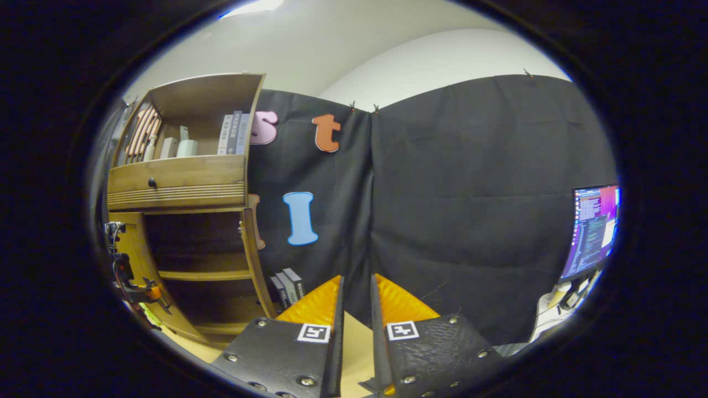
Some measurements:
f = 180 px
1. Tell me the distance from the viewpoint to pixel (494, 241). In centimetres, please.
About 53.1 cm
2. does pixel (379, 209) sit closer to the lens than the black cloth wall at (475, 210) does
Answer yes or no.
No
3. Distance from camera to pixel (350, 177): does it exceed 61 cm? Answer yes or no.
Yes
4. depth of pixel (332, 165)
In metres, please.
About 1.032 m
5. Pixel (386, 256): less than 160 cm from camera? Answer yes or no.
Yes
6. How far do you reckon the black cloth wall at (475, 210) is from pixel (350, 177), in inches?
About 28.0 in
